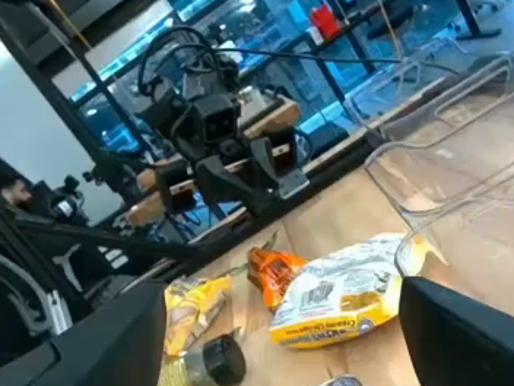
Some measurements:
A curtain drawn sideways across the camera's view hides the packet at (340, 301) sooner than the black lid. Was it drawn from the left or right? right
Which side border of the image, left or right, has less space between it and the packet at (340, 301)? right
